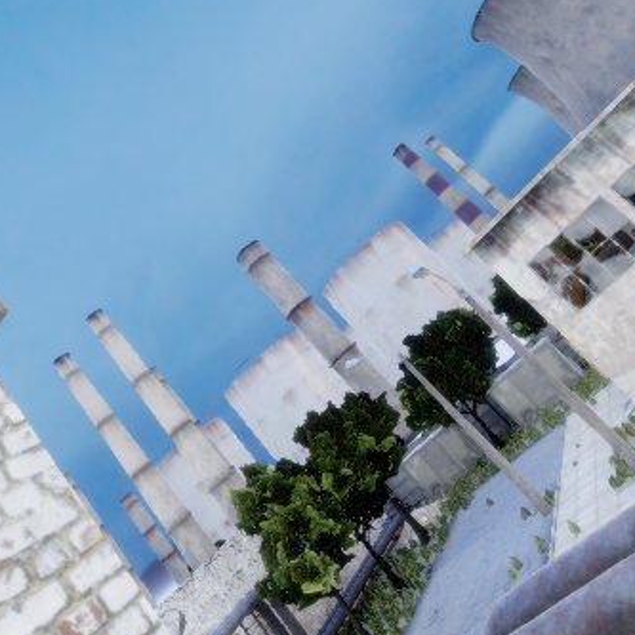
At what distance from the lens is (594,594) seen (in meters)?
6.79

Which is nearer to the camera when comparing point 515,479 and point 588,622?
point 588,622

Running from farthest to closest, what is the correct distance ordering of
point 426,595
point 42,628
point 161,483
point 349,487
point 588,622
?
1. point 161,483
2. point 349,487
3. point 426,595
4. point 588,622
5. point 42,628

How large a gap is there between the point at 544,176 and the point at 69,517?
22510mm

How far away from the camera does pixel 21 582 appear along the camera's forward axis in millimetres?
4482

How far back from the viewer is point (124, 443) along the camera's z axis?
203 feet

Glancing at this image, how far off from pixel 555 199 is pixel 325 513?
62.4ft

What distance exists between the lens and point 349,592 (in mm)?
38778

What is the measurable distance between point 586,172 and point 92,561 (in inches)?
911

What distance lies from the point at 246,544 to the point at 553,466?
17941 millimetres

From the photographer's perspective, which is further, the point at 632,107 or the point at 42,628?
the point at 632,107

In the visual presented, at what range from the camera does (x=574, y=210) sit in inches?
937

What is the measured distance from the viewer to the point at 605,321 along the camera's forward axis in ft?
79.3

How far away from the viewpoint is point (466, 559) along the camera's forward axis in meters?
31.9

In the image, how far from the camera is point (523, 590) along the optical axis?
8.15 meters

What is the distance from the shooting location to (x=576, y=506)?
26.6 metres

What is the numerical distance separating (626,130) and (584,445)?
16.1 metres

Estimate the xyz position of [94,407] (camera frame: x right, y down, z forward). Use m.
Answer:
(-23.17, 8.76, 62.66)

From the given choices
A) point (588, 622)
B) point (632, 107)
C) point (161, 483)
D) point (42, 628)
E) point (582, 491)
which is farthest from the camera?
point (161, 483)

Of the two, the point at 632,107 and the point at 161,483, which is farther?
the point at 161,483

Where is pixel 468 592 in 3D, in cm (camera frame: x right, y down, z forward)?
(610, 1118, 2820)

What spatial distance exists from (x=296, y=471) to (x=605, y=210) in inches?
808

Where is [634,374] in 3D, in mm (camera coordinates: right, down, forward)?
(11500, 1832, 24174)
